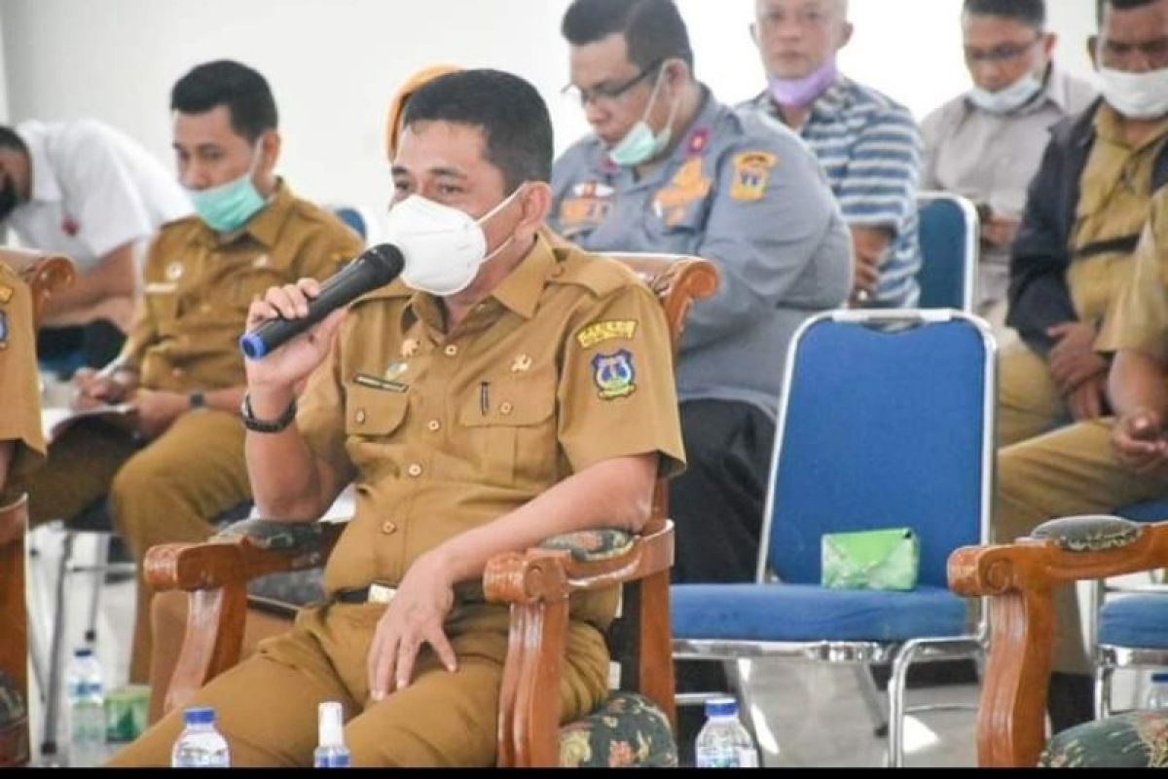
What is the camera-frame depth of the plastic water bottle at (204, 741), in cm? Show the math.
Opposite edges: (200, 706), (200, 767)
Physical span parallel to the image plane: about 6.6 cm
Span in the image = 767 - 706 = 61 px
Focal length: about 4900 px
Depth = focal length * physical span / span in the image = 4900 * 6.6 / 61 = 530.2 cm
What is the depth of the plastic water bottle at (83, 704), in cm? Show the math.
Opposite edges: (85, 643), (85, 765)
Physical span parallel to the image plane: about 22.8 cm
Span in the image = 765 - 643 = 122 px
Depth = focal length * physical span / span in the image = 4900 * 22.8 / 122 = 915.7 cm
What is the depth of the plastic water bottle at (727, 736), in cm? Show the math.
Opposite edges: (727, 696), (727, 767)
Physical span parallel to the image plane: about 8.6 cm
Span in the image = 767 - 696 = 71 px
Depth = focal length * physical span / span in the image = 4900 * 8.6 / 71 = 593.5 cm
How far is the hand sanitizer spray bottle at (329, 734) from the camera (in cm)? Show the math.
Opposite edges: (332, 701), (331, 768)
Physical span parallel to the image plane: about 7.1 cm
Span in the image = sqrt((332 - 331)^2 + (768 - 701)^2) = 67 px
Depth = focal length * physical span / span in the image = 4900 * 7.1 / 67 = 519.3 cm
